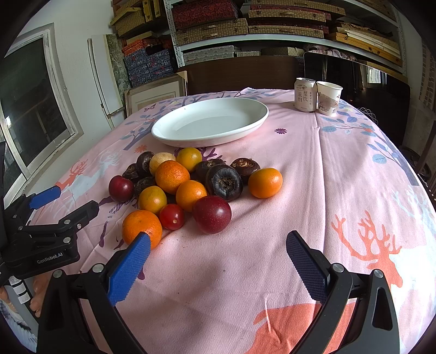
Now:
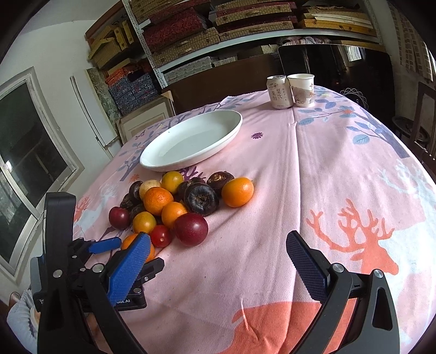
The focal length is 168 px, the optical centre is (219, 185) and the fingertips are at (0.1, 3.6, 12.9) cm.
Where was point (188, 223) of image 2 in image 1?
[214, 207]
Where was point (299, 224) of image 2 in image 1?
[324, 227]
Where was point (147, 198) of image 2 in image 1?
[161, 171]
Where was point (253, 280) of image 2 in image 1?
[278, 279]
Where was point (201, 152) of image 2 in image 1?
[223, 135]
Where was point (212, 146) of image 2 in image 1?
[236, 131]
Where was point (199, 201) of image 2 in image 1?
[223, 184]
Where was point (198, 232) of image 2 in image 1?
[222, 218]
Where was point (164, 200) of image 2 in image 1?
[181, 176]
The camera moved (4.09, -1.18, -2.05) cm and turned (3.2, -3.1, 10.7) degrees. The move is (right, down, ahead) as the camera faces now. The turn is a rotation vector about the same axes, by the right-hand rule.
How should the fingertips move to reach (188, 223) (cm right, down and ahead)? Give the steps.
Same point in image 1: (214, 207)
Lens distortion: small
Without the rotation = (214, 207) rotated by (-3.2, 3.1, -10.7) degrees = (228, 216)
Shift in x = 228 - 188 = 40 px
Pixels from centre = 228 - 219 = 9 px
Depth = (focal length × move right - pixels from centre × move ahead) / shift = (168 × 4.09 - 9 × (-2.05)) / 40 = (687.12 - (-18.45)) / 40 = 705.57 / 40 = 17.6 cm
Right of the camera = (x - centre x) × depth / focal length = (188 - 219) × 17.6 / 168 = -3.2 cm
Down from the camera = (y - centre y) × depth / focal length = (223 - 185) × 17.6 / 168 = 4.0 cm
Offset = (right, down, depth) - fingertips = (-3.2, 4.0, 17.6) - (0.1, 3.6, 12.9) = (-3.3, 0.4, 4.7) cm
If I closed now, would that point be between the fingertips? no
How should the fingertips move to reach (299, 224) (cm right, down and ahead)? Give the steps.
Same point in image 1: (324, 227)
Lens distortion: too large to triangulate
Estimated depth ≈ 16.0 cm
Right of the camera ≈ 8.5 cm
Down from the camera ≈ 4.1 cm
Offset = (right, down, depth) - fingertips = (8.5, 4.1, 16.0) - (0.1, 3.6, 12.9) = (8.4, 0.5, 3.1) cm
If I closed now, would that point be between the fingertips? no
